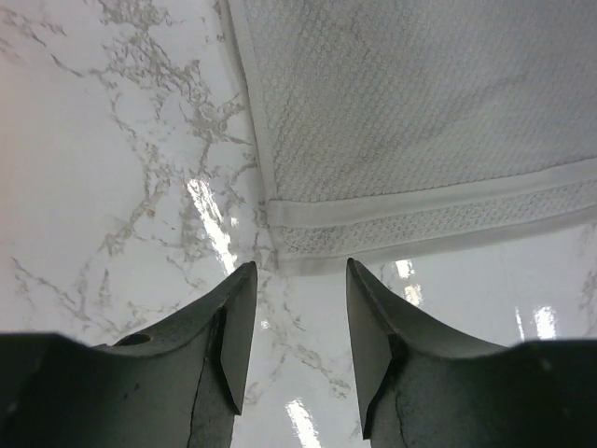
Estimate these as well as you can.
the towel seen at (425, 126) lateral offset relative to the gripper: right by 7.5 centimeters
forward gap from the gripper tips along the gripper's pointing direction to the towel: 10.4 centimeters
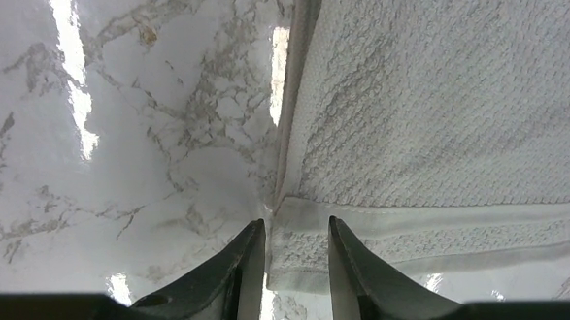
the towel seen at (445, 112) lateral offset relative to the gripper: right by 6.2 centimeters
forward gap from the gripper tips along the gripper's pointing direction to the towel: 4.1 centimeters
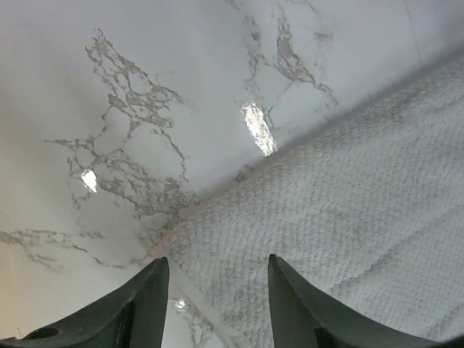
the towel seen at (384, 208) lateral offset relative to the gripper: right by 10.7 centimeters
forward gap from the gripper tips along the gripper's pointing direction to the towel: 6.8 centimeters
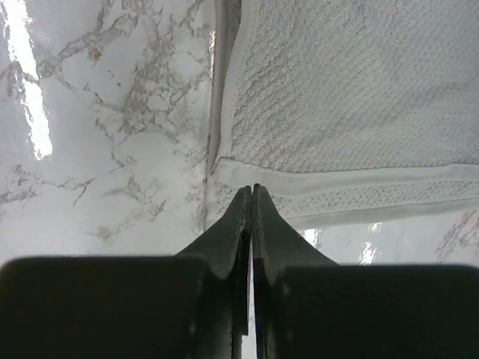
the towel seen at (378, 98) lateral offset relative to the gripper: right by 7.3 centimeters
forward gap from the gripper tips along the gripper's pointing direction to the towel: 7.3 centimeters
